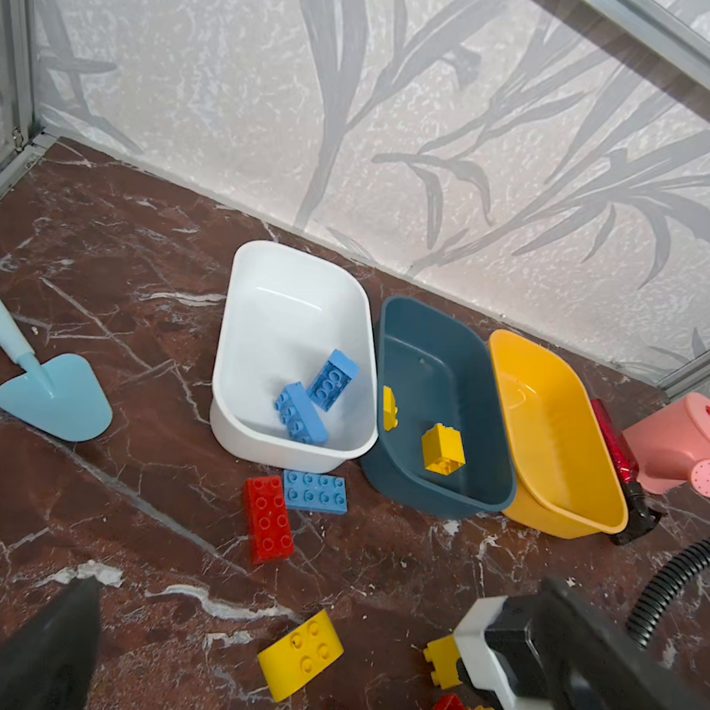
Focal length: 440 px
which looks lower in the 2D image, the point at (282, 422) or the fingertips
the fingertips

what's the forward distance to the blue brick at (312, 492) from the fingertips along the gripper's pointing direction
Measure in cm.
25.1

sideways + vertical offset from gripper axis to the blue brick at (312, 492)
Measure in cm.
right by 0.1, down by 20.1

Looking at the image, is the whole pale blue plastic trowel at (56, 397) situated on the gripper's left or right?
left

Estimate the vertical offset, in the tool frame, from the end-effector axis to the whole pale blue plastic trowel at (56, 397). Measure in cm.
down by 10.8

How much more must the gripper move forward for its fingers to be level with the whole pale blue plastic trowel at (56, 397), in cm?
26.0

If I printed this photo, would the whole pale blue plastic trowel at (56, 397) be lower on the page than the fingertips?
no

